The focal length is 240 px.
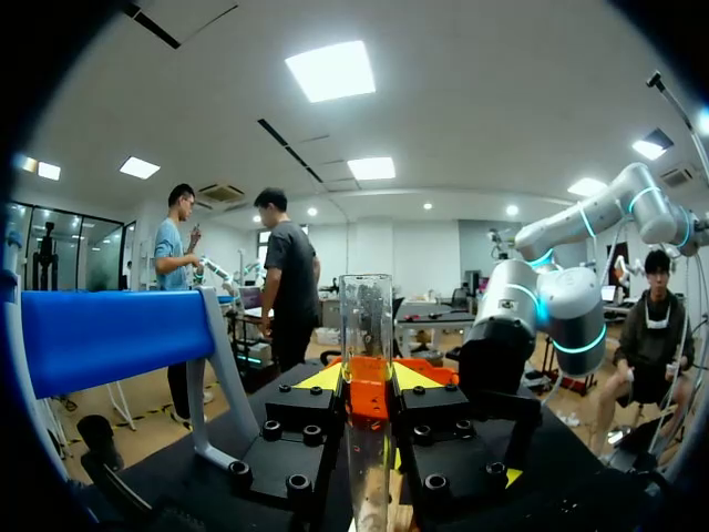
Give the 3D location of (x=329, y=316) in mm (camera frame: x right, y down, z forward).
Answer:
(-650, 691, 4115)

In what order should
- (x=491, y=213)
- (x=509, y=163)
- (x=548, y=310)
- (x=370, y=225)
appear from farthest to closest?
(x=370, y=225) > (x=491, y=213) > (x=509, y=163) > (x=548, y=310)

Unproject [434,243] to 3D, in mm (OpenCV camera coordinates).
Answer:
(1567, -783, 5199)

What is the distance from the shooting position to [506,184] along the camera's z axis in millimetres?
3228

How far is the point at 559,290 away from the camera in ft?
0.818

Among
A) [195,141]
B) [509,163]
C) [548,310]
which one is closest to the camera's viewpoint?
[548,310]

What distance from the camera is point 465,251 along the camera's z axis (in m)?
5.107

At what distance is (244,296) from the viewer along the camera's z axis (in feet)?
6.368

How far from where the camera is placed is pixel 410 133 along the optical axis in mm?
2227

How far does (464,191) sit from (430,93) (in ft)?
7.657

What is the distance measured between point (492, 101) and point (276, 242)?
220.4 cm

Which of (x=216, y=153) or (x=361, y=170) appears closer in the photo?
(x=216, y=153)

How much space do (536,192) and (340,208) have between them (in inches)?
152.51

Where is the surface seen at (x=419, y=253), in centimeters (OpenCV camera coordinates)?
(119.8, -54.8, 521.9)

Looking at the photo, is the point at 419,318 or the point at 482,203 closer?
the point at 419,318

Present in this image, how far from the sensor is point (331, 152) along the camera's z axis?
263.7 centimetres

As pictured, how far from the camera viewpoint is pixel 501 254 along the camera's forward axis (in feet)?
6.862

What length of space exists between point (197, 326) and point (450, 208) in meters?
4.925

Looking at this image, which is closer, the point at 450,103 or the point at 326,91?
the point at 326,91

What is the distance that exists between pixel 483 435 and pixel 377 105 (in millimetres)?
2400

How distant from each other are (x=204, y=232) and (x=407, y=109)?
4725 mm

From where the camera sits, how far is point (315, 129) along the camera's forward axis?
210.9cm

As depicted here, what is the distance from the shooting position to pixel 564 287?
0.246 meters
